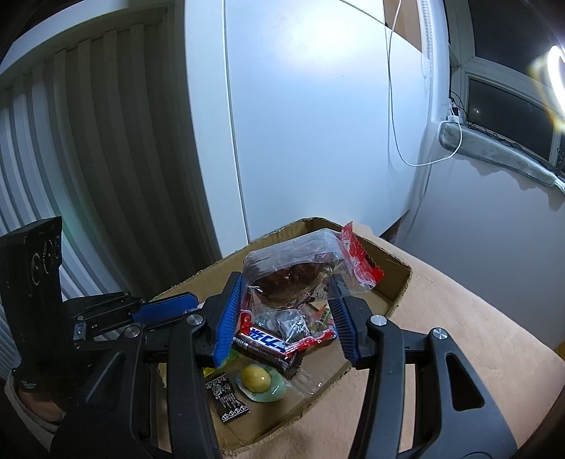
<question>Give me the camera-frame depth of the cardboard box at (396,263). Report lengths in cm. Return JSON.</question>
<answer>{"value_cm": 23}</answer>
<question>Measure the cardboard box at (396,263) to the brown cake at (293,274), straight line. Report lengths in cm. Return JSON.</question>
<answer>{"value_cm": 18}</answer>
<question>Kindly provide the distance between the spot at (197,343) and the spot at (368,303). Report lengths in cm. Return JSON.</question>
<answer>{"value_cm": 23}</answer>
